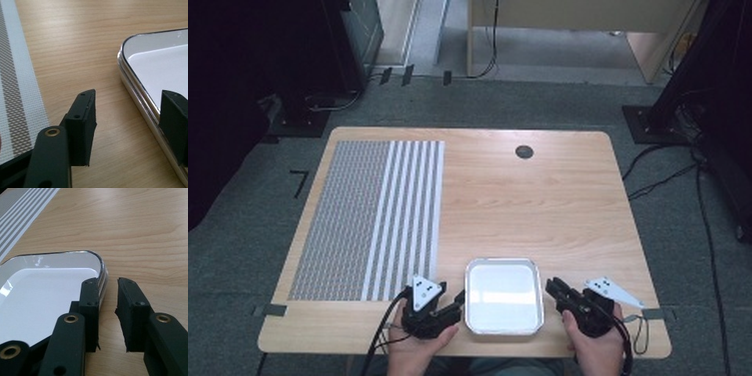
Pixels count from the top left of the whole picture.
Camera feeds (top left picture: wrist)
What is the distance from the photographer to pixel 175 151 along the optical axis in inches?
3.10

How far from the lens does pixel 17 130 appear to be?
0.125 meters

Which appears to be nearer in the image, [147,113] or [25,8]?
[147,113]

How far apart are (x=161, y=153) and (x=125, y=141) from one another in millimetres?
30

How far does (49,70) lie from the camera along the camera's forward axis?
6.27 inches

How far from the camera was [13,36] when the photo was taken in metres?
0.177

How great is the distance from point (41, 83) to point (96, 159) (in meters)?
0.078

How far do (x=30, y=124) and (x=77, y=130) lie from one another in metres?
0.068

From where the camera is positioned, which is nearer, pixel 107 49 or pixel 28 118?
pixel 28 118

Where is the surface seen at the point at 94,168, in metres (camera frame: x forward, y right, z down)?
(0.117, 0.001, 0.051)

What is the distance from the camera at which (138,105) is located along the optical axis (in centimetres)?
13.8

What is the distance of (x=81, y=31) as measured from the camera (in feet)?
0.648

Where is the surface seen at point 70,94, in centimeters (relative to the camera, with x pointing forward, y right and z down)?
(14.8, -1.9, 0.0)

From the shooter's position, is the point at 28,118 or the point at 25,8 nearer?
the point at 28,118

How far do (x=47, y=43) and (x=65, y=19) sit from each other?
4.7 centimetres

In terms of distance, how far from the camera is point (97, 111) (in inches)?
5.59

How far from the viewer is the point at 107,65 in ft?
0.568
